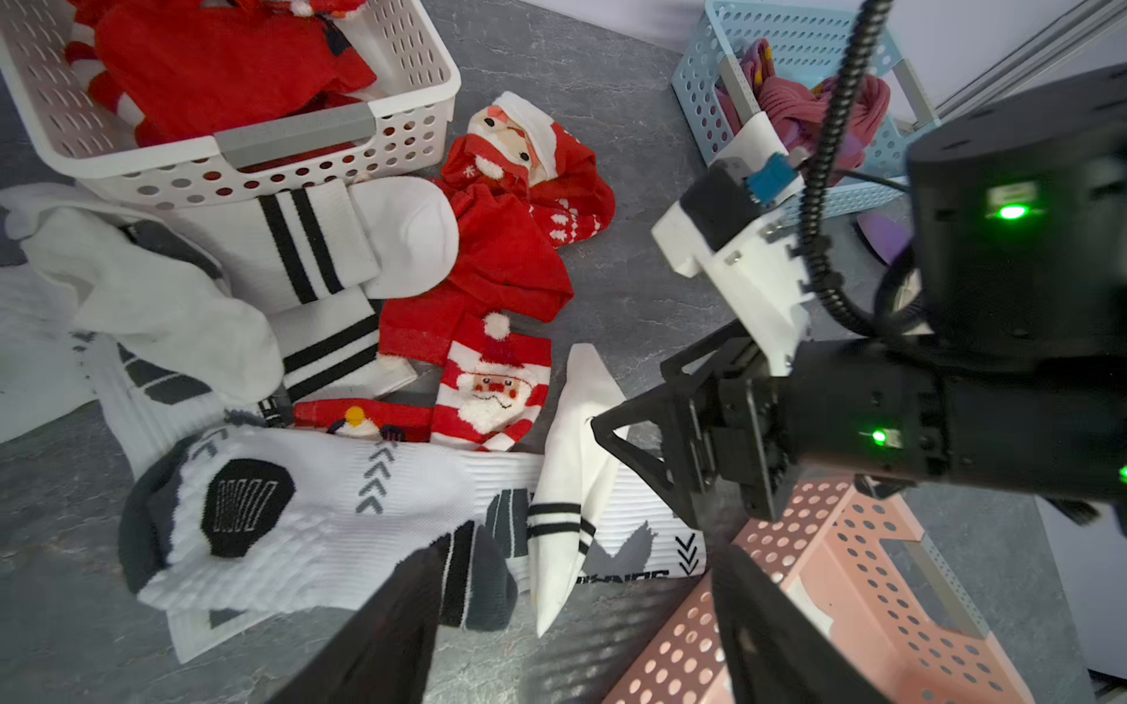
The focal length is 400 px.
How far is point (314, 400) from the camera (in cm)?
25.9
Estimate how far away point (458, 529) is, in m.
0.232
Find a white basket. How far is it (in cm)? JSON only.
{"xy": [178, 174], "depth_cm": 21.3}
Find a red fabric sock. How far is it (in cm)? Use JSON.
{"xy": [346, 416], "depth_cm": 24.8}
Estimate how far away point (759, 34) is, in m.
0.440
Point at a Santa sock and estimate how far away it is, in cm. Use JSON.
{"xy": [499, 362], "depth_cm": 29.8}
